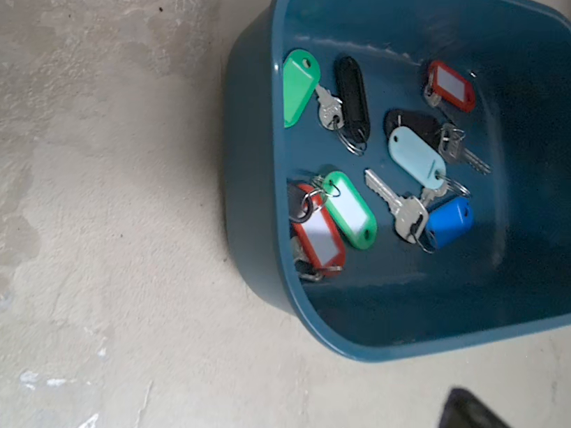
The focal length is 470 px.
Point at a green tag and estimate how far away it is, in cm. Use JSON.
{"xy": [299, 65], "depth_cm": 26.1}
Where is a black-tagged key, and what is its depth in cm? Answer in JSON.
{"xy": [355, 133], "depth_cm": 27.1}
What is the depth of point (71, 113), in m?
0.21
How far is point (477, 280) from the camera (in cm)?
29.9
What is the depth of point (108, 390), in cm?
20.0
